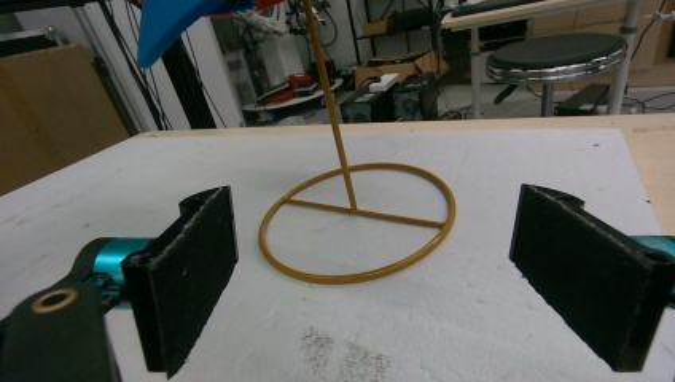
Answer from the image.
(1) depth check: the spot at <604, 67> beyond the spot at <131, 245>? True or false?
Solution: true
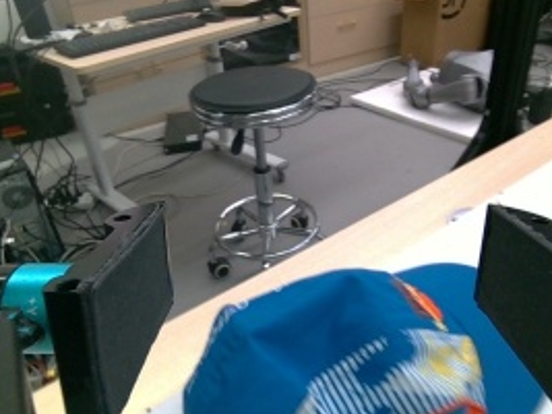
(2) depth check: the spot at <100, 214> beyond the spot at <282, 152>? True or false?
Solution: false
